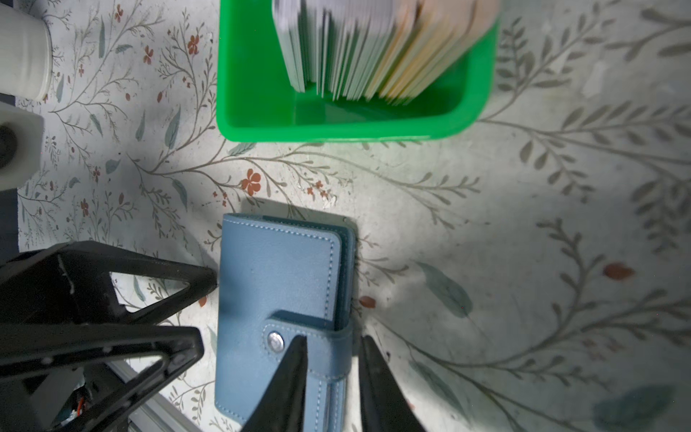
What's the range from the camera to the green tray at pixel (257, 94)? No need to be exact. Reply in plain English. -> The range from the camera to the green tray at pixel (257, 94) is 11 centimeters.
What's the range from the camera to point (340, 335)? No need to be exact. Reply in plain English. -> The range from the camera to point (340, 335) is 11 centimeters.
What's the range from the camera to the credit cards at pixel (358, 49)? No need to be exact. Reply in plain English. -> The range from the camera to the credit cards at pixel (358, 49) is 7 centimeters.
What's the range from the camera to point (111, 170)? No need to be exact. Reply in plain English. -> The range from the camera to point (111, 170) is 23 centimeters.
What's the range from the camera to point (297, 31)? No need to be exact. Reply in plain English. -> The range from the camera to point (297, 31) is 7 centimeters.
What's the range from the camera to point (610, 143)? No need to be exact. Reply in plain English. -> The range from the camera to point (610, 143) is 8 centimeters.
